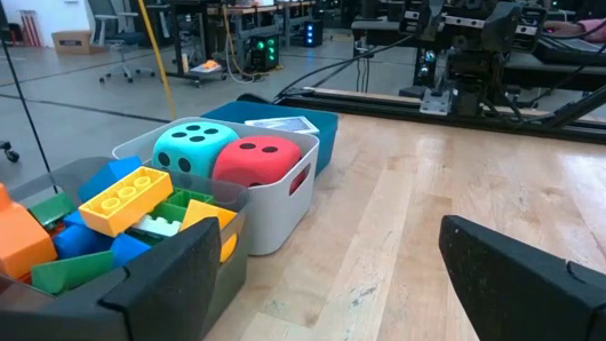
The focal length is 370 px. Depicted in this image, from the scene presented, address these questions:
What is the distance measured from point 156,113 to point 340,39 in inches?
160.18

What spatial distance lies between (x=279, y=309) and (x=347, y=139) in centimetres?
38.7

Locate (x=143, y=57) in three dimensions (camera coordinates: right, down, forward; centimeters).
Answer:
(-231.7, -163.4, 526.6)

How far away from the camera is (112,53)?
218.58 inches

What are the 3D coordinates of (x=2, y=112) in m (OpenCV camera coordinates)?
(-2.831, -0.543, 3.372)

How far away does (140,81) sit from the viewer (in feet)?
14.558

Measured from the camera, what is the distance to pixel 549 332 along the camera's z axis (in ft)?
0.224

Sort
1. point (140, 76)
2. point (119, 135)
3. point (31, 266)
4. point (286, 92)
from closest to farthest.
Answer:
point (31, 266) → point (286, 92) → point (119, 135) → point (140, 76)

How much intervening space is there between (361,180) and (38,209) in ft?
1.186

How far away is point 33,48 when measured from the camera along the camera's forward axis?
5.648 m

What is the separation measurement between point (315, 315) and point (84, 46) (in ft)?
20.904

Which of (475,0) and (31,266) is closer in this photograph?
(31,266)

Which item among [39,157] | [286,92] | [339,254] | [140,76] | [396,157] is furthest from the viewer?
[140,76]

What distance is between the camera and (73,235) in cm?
27.9

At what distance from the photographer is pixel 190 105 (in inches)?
139.60

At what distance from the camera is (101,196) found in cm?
28.2

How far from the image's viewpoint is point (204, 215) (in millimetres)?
275

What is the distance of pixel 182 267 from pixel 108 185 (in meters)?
0.273

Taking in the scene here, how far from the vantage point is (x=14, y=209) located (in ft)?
0.886

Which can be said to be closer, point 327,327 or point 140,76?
point 327,327

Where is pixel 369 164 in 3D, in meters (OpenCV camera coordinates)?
(0.098, -0.009, 0.548)

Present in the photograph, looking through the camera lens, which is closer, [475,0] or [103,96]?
[475,0]

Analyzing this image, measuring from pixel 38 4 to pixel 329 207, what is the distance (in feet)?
21.523
